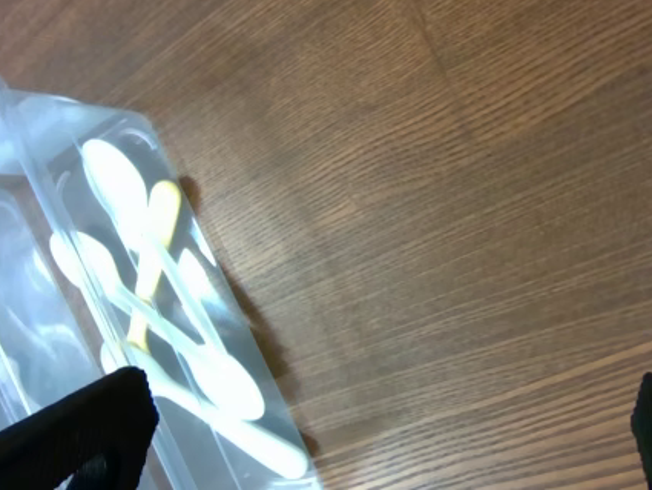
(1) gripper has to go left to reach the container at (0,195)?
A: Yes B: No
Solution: A
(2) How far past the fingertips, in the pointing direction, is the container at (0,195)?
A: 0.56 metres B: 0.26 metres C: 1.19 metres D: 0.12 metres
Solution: B
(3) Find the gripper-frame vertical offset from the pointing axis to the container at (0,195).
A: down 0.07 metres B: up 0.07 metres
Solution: A
